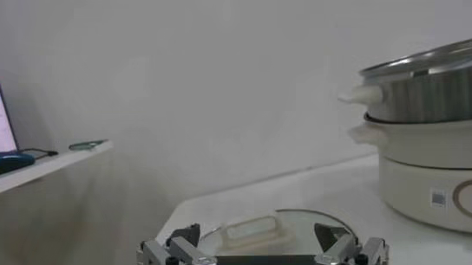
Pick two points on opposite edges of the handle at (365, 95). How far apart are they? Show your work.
Actual size ≈ 6.3 cm
Edge pixels: (338, 95), (383, 95)
Apparent size = 383 - 338 = 45 px
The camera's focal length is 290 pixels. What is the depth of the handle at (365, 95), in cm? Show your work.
Depth = focal length * actual size / apparent size = 290 * 6.3 / 45 = 40.6 cm
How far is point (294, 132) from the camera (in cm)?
73.1
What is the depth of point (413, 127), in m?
0.344
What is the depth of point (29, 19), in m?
0.708
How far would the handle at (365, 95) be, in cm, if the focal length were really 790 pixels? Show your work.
Depth = focal length * actual size / apparent size = 790 * 6.3 / 45 = 110.6 cm
